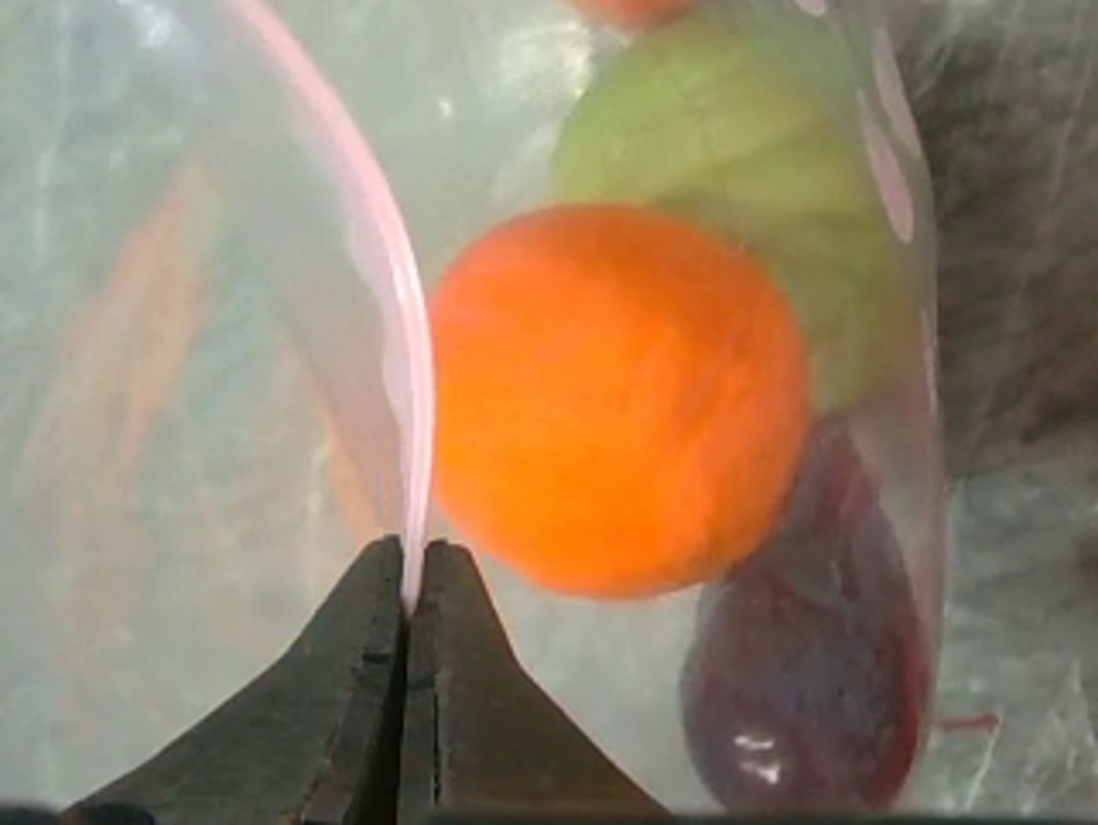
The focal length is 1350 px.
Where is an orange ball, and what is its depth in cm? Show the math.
Position in the image: (624, 364)
Endpoints: (620, 207), (620, 597)
Size in pixels = 597 − 207 = 390 px
True size ≈ 7.0 cm
Distance from the camera = focal length × true size / size in pixels = 1350 × 7.0 / 390 = 24.2 cm
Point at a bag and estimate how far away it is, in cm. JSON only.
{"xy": [145, 186], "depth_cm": 48.1}
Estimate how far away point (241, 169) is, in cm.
45.4
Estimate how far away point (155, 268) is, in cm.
48.6
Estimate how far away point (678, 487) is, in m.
0.229
